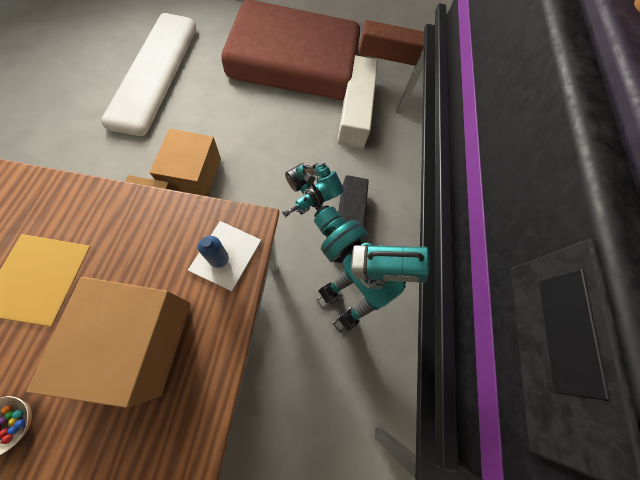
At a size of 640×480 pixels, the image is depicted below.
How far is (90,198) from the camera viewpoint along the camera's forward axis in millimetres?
1369

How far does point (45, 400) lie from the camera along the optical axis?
3.502 feet

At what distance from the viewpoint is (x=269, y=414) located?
73.28 inches

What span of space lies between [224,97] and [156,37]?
875mm

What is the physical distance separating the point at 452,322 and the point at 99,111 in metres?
3.23

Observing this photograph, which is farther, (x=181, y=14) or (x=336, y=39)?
(x=181, y=14)

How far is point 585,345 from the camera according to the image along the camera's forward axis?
2.105ft

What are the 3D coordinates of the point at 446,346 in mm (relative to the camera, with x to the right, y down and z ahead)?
(501, 422, 1146)

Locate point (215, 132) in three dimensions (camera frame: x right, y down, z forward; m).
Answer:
(-0.946, -0.973, 2.616)

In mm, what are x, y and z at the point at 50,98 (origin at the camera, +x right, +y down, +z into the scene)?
(-2398, -1259, 2573)

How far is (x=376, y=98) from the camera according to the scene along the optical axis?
2.97 meters

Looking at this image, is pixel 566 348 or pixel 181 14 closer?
pixel 566 348

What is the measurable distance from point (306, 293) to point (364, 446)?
104.7cm

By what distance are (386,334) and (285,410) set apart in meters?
0.86

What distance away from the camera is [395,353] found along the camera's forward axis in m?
2.08

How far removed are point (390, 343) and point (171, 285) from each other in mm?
1532

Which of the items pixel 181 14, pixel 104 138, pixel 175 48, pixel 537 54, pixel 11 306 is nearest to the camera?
pixel 537 54

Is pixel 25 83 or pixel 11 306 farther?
pixel 25 83

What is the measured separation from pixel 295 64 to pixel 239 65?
0.52m

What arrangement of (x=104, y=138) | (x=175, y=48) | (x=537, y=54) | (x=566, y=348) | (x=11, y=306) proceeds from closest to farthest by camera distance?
(x=566, y=348) → (x=537, y=54) → (x=11, y=306) → (x=104, y=138) → (x=175, y=48)

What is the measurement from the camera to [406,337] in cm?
212.4

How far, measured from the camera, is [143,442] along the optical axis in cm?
105.1

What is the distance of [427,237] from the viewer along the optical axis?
1.56 metres
